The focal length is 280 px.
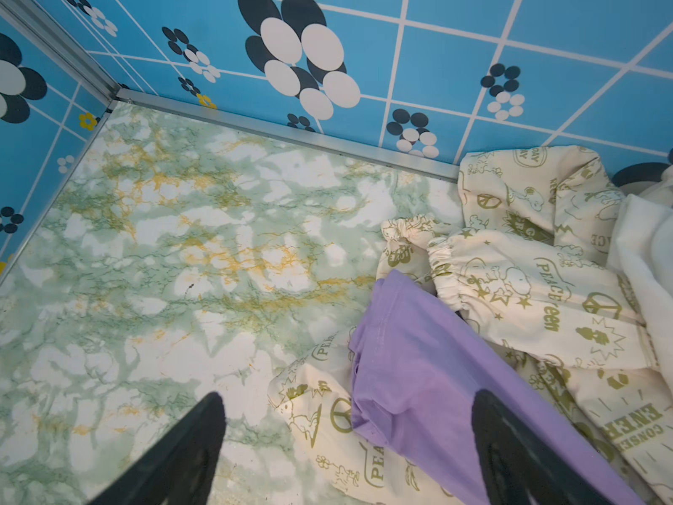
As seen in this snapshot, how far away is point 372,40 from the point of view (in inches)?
11.91

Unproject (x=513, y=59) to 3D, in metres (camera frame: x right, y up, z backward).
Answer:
(0.174, 0.179, -0.268)

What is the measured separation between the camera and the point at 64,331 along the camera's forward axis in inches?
16.15

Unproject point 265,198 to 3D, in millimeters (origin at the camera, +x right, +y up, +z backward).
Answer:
(-106, 77, -426)

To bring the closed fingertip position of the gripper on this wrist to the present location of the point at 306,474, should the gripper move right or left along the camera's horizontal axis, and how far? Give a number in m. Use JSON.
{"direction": "left", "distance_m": 0.035}

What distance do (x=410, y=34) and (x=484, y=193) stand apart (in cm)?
19.5

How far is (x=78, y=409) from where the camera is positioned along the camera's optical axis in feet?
1.24

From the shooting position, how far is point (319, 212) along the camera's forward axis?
0.41 metres

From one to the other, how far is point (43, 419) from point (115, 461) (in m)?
0.12

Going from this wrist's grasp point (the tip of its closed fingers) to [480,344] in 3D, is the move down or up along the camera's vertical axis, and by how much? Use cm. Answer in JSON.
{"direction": "down", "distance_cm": 3.1}

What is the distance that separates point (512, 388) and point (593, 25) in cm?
29.2

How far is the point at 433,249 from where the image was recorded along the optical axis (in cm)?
30.9

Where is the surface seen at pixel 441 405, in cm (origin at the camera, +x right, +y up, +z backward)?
(9.5, -12.8, -25.4)

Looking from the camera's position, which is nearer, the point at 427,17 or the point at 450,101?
the point at 427,17

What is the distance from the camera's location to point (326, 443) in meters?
0.28

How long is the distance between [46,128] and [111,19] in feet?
0.84

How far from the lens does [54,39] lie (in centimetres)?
48.1

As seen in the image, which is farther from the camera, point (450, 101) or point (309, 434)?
point (450, 101)

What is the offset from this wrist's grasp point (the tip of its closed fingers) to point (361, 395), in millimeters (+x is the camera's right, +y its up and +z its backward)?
(23, -79, -175)

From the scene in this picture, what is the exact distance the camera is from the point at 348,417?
28.3cm

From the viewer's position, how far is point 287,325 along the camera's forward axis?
1.222ft

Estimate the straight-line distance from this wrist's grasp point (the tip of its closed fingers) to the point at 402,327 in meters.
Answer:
0.18

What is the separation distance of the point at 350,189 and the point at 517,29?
242 millimetres

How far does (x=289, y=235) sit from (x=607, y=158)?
1.335ft

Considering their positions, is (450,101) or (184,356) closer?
(450,101)
